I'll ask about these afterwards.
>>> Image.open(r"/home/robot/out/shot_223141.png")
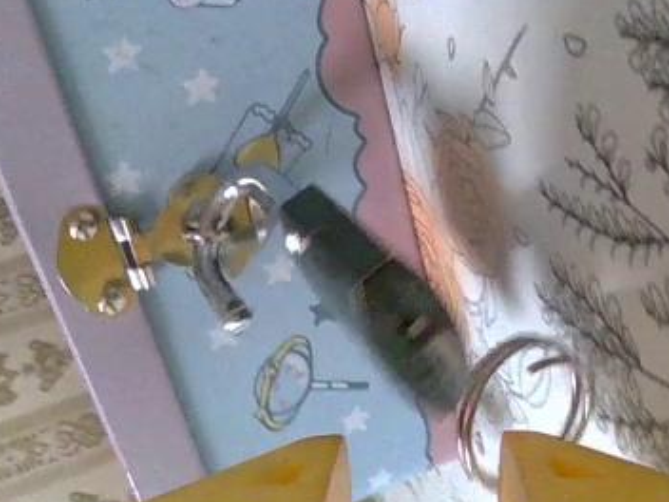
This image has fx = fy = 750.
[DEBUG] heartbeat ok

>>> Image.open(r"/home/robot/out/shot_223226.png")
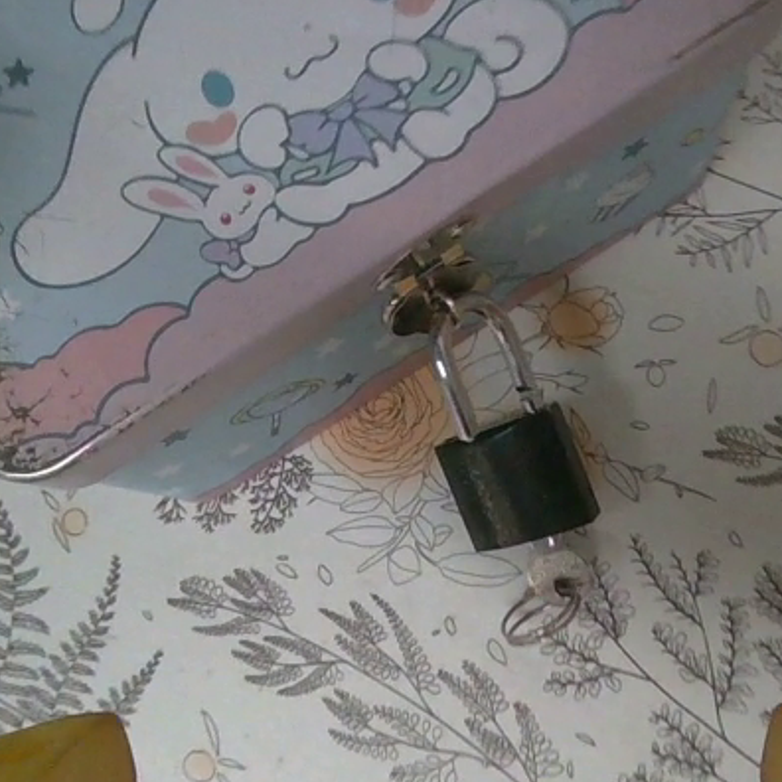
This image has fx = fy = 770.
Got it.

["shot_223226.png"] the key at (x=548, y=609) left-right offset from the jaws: Right by 2.7 centimetres
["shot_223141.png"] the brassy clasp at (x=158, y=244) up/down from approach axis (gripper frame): Up by 0.3 centimetres
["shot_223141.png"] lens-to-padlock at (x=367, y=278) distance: 11.3 centimetres
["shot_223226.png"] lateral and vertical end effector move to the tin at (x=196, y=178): Left by 4.4 centimetres; up by 5.8 centimetres
